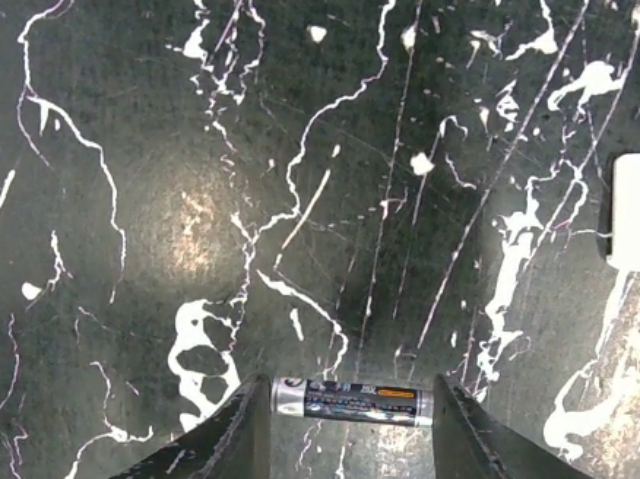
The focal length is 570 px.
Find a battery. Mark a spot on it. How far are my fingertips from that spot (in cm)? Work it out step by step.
Where the fingertips would meet: pixel (356, 393), depth ≈ 14.9 cm
Battery: pixel (294, 396), depth ≈ 15.2 cm
Forward = object depth - fingertip depth = 15.2 - 14.9 = 0.3 cm
Right of the fingertips ≈ -1.7 cm
Down from the fingertips ≈ 0.1 cm
Distance = √(forward² + right² + down²) = √(0.3² + (-1.7)² + 0.1²) = 1.7 cm
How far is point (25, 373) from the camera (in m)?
0.200
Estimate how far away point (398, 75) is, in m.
0.169
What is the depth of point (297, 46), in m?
0.168
